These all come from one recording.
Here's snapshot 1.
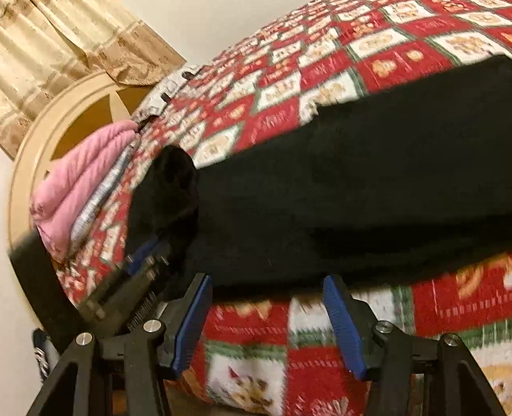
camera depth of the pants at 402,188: 0.126m.
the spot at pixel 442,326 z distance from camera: 0.088m.
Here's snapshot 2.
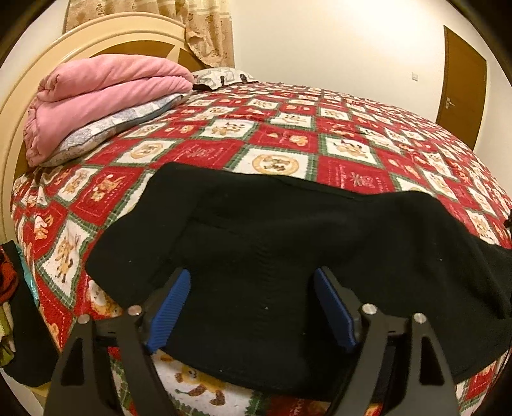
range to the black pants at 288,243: 0.117m.
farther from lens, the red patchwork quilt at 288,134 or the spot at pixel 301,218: The red patchwork quilt at 288,134.
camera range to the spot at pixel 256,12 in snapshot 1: 1.673m.
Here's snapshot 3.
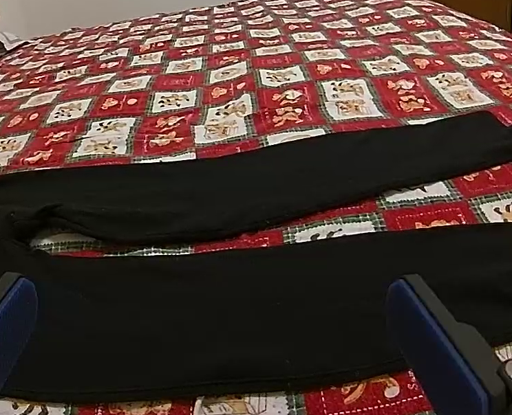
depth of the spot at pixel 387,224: 0.382m.
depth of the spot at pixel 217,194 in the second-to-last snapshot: 0.140m.
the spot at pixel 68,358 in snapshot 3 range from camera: 0.290m.
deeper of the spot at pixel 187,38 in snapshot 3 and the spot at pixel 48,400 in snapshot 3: The spot at pixel 187,38 in snapshot 3.
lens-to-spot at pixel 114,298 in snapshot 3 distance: 0.334m.
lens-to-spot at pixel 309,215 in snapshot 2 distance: 0.130m.
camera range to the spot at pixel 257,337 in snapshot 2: 0.085m.
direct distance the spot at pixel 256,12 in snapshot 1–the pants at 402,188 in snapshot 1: 2.332m.
